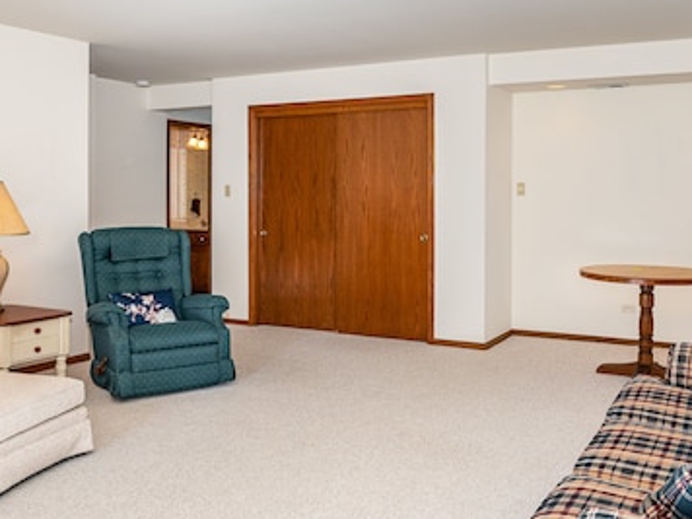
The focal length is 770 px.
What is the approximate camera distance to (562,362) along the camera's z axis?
5.59m

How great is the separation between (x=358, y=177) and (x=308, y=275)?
1.01m

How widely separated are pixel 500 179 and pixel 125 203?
3.58 m

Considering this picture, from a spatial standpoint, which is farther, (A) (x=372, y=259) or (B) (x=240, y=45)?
(A) (x=372, y=259)

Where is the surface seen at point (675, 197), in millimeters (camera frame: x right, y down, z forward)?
(2603, -490, 5901)

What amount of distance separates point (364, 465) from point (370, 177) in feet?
11.1

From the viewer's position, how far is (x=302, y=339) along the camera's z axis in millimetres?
6507

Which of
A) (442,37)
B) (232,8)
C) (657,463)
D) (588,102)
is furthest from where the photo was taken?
(588,102)

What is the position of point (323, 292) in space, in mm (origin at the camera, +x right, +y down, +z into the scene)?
(-191, 286, 6811)

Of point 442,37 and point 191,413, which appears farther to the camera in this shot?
point 442,37

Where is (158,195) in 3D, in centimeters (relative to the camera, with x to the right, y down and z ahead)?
(-189, -66, 783)

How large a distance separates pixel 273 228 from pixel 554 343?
2674 mm

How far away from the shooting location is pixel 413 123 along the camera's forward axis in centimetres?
624

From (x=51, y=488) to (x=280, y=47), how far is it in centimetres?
344

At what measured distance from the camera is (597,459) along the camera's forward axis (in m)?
2.25

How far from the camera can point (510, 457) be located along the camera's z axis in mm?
3593

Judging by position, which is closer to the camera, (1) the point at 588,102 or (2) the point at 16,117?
(2) the point at 16,117

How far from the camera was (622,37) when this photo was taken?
202 inches

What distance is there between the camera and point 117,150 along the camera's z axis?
24.1 feet

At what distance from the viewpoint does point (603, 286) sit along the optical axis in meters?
6.24

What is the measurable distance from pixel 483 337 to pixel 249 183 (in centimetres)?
254

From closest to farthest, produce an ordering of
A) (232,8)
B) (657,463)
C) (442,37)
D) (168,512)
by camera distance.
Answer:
(657,463) < (168,512) < (232,8) < (442,37)

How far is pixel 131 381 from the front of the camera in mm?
4620
